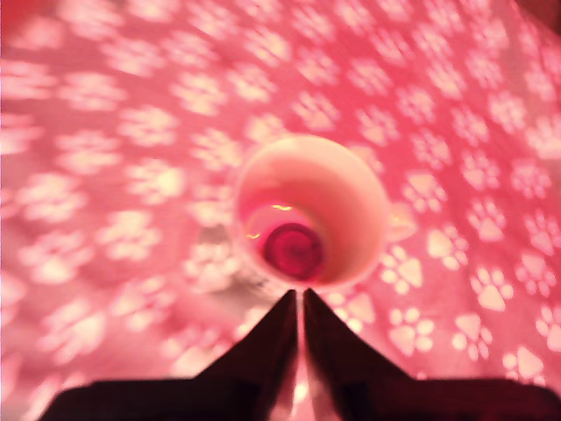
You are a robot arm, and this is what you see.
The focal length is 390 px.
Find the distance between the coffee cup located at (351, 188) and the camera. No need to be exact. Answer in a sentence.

I'd say 22 cm.

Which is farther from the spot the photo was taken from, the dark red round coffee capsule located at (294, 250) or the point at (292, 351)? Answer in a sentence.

The dark red round coffee capsule located at (294, 250) is further.

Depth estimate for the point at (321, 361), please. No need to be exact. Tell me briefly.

Depth: 9 cm.

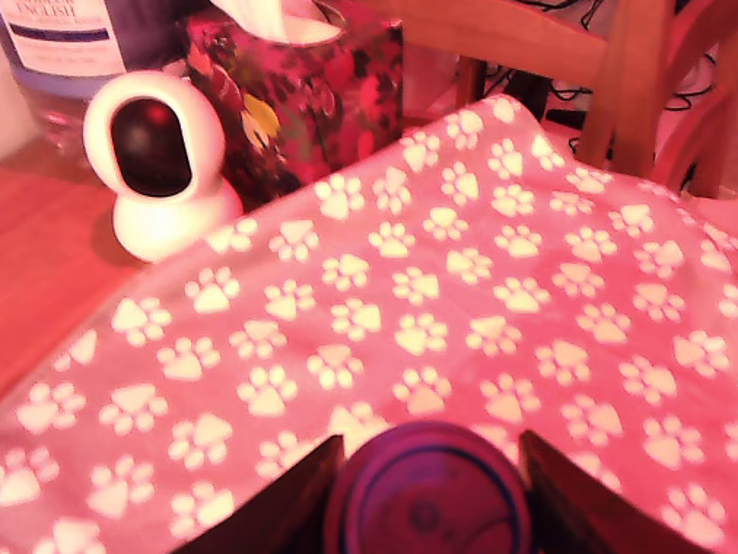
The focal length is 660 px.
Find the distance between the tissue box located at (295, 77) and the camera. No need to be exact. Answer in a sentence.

I'd say 39 cm.

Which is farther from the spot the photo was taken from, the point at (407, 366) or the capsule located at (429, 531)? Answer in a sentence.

The point at (407, 366) is further.

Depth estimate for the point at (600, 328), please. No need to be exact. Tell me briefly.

Depth: 41 cm.

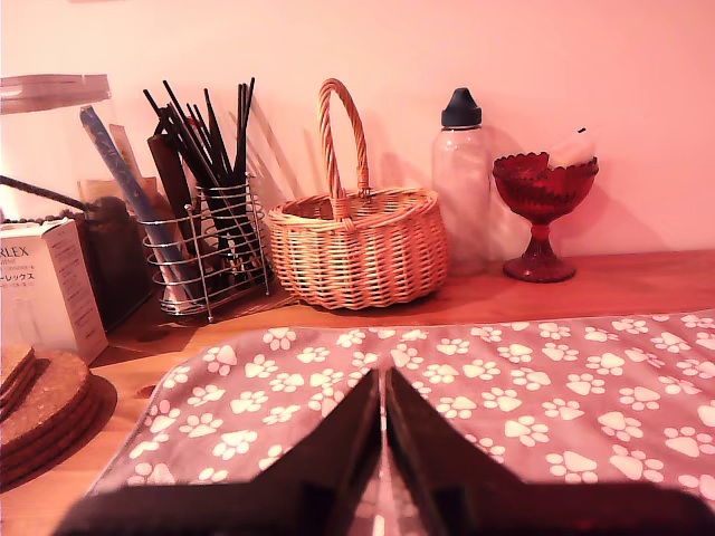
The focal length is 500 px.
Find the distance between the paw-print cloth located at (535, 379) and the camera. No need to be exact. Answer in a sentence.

I'd say 41 cm.

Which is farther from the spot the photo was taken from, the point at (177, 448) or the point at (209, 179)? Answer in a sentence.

The point at (209, 179) is further.

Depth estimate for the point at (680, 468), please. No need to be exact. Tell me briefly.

Depth: 30 cm.

